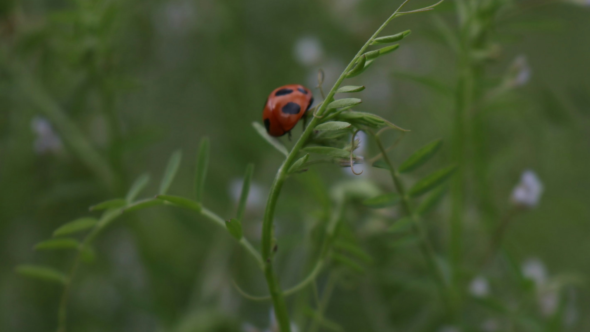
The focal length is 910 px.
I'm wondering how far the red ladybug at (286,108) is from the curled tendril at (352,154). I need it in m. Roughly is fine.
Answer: 0.03
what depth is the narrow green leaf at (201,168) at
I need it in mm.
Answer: 119
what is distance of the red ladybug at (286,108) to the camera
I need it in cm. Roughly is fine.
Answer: 13
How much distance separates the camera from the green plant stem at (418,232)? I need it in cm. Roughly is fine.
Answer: 13
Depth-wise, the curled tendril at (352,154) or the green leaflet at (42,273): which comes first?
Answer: curled tendril
